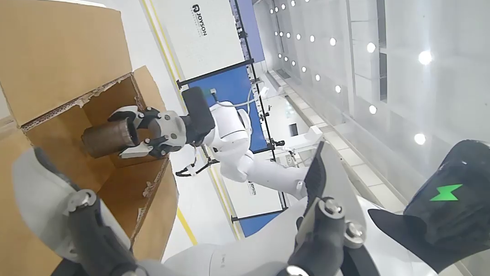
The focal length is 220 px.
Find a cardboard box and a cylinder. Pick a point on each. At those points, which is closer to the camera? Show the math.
Cardboard box: at (60, 58), depth: about 25.8 cm
Cylinder: at (111, 137), depth: about 34.4 cm
Comparison: 25.8 < 34.4
Answer: cardboard box
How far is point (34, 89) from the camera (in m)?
0.222
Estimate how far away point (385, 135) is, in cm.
535.2
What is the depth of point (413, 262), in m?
0.384
